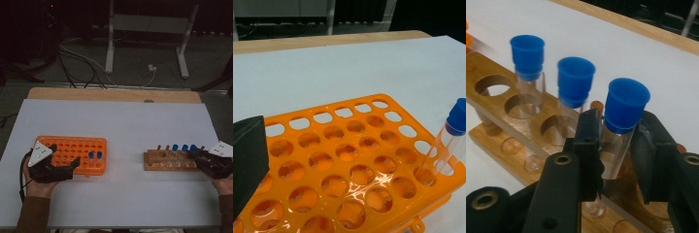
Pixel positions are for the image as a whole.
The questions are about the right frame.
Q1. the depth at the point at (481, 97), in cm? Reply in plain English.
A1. From where the picture was taken, the point at (481, 97) is about 13.3 cm away.

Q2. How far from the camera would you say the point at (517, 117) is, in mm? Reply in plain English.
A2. The camera is separated from the point at (517, 117) by 133 mm.

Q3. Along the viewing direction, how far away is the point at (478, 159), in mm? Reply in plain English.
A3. Seen from the camera, the point at (478, 159) lies at a depth of 200 mm.

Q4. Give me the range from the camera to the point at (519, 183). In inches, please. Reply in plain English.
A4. From the viewpoint of this photo, the point at (519, 183) is 7.3 in away.

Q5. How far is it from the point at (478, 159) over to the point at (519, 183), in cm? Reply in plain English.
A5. The Euclidean distance from the point at (478, 159) to the point at (519, 183) measures 4.8 cm.

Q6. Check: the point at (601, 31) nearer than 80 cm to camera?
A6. yes

